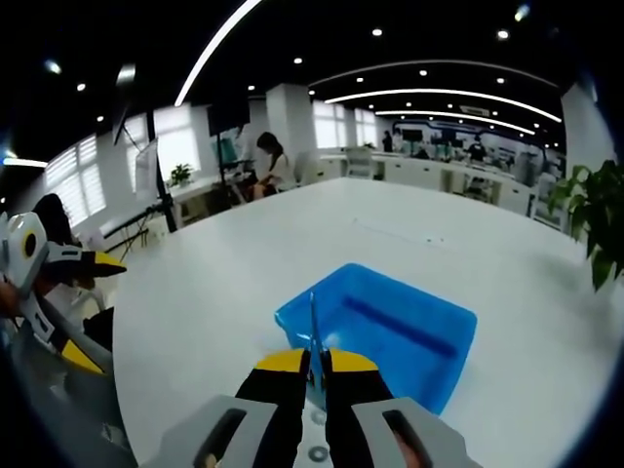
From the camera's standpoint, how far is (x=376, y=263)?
34.1 centimetres

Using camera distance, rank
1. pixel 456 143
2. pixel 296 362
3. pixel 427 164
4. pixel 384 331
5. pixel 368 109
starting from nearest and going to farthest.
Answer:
pixel 296 362 → pixel 384 331 → pixel 427 164 → pixel 456 143 → pixel 368 109

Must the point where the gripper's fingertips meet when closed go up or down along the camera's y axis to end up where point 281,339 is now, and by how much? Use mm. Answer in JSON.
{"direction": "down", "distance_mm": 42}

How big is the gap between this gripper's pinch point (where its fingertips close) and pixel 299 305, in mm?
82

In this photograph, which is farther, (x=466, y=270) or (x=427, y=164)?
(x=427, y=164)

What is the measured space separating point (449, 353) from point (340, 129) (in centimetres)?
612.9

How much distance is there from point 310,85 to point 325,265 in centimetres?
478.5

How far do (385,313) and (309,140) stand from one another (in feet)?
15.043

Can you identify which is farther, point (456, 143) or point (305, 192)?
point (456, 143)

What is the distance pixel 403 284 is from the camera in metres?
0.206

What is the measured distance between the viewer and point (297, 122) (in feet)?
12.109

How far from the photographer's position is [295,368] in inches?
3.09

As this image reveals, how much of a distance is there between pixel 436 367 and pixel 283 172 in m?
2.241

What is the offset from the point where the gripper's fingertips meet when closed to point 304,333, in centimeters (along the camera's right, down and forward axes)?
(-1.5, 3.0, 8.6)

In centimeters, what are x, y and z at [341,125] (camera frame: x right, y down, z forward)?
(77.4, -355.1, 508.1)

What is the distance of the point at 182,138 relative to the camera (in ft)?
10.225

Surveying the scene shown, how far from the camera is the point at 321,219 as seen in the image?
54.7 cm

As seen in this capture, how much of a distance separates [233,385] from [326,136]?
580.2 cm

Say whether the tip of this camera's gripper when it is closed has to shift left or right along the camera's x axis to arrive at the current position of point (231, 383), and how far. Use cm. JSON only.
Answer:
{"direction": "left", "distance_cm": 8.9}

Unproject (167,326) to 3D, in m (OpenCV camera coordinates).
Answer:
(-0.218, 0.113, 0.233)

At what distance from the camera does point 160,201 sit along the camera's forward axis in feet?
1.884

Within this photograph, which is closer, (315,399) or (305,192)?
(315,399)

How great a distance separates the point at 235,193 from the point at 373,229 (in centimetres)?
211.5

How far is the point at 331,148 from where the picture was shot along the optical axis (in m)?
5.200

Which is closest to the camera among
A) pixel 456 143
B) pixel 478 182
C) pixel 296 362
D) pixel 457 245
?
pixel 296 362

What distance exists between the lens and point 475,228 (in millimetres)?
434

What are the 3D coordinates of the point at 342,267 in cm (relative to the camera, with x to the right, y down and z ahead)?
(3.4, 2.2, 24.8)
